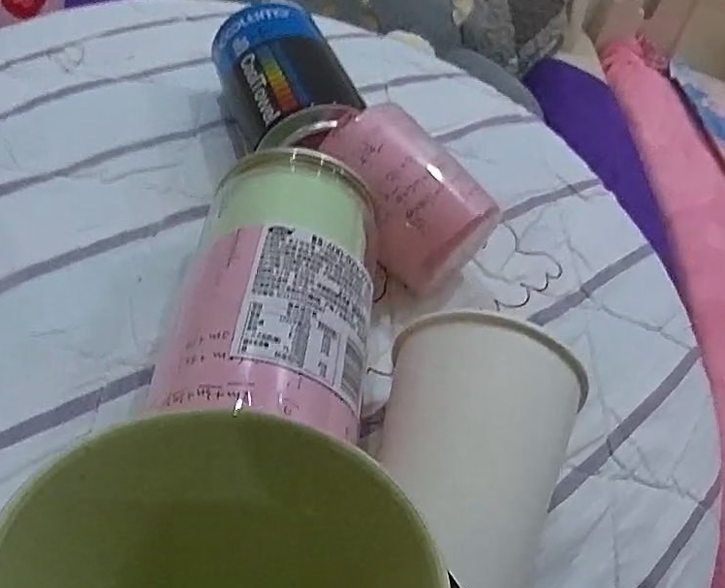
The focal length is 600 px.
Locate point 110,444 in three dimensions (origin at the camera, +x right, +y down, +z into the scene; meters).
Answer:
(-0.044, 0.026, 0.096)

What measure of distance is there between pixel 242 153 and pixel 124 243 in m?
0.09

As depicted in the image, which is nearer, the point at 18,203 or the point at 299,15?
the point at 18,203

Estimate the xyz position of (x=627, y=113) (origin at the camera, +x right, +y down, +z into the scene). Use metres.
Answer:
(0.450, -0.308, 0.895)

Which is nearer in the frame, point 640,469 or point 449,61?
point 640,469

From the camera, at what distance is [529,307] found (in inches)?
11.41

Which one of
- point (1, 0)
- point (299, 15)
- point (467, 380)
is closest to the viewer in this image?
point (467, 380)

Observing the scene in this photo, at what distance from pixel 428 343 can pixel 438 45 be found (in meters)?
0.76

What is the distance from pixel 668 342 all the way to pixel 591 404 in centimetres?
8.8

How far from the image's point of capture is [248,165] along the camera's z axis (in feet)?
0.72

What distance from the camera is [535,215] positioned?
0.34 meters

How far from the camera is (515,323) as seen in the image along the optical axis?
0.595 feet

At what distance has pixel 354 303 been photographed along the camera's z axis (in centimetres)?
18.9

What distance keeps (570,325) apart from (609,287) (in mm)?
51

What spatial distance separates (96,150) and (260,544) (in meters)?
0.24

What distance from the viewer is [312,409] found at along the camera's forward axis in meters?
0.15

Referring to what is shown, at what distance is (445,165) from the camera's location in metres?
0.25

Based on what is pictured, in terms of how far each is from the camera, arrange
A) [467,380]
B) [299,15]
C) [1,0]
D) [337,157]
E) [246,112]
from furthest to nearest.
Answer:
[1,0]
[299,15]
[246,112]
[337,157]
[467,380]

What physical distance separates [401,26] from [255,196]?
71.3cm

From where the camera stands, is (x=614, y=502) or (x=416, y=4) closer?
(x=614, y=502)

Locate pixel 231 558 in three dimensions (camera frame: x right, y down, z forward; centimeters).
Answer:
(-2.7, 5.7, 11.7)

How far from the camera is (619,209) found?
384 millimetres

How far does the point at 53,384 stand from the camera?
197 mm
